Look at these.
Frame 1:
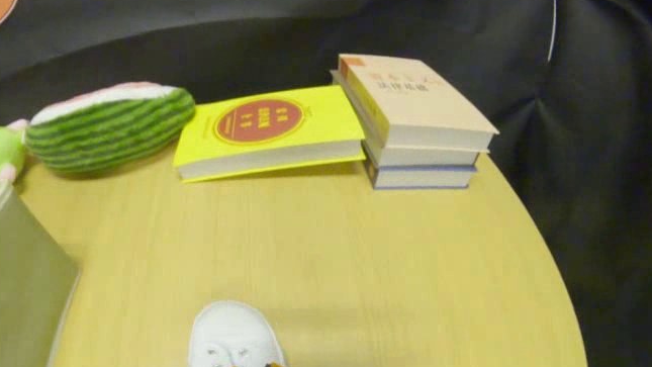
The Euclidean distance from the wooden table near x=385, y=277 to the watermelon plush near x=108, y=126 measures 433 mm.
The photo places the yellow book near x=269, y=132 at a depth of 456 mm.
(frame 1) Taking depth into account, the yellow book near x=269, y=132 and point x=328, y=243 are 200 mm apart.
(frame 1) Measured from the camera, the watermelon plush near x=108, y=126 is 382 mm away.
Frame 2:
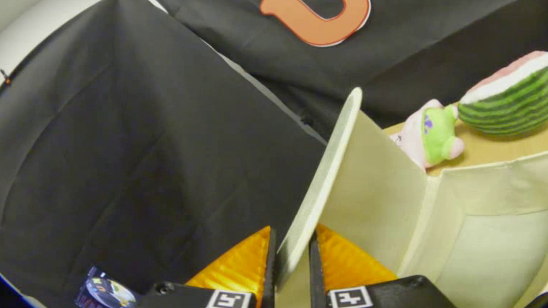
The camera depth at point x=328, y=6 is 499 mm.
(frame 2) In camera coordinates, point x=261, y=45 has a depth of 704 mm.
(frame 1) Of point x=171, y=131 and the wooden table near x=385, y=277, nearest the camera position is the wooden table near x=385, y=277.
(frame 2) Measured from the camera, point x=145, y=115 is 661 mm away.
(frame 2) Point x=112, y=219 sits 577 mm from the camera.
